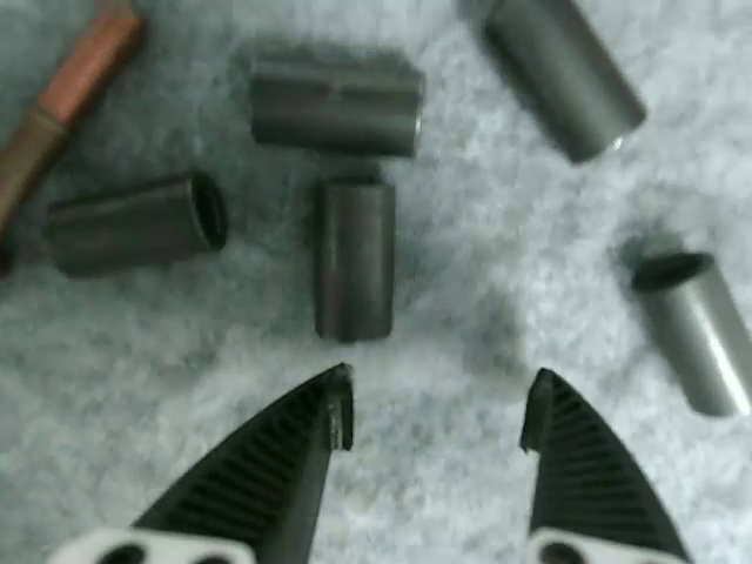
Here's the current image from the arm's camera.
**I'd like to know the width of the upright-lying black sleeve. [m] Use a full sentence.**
The real width of the upright-lying black sleeve is roughly 0.018 m.

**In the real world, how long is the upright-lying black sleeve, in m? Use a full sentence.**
The span of the upright-lying black sleeve along its longest direction is 0.036 m.

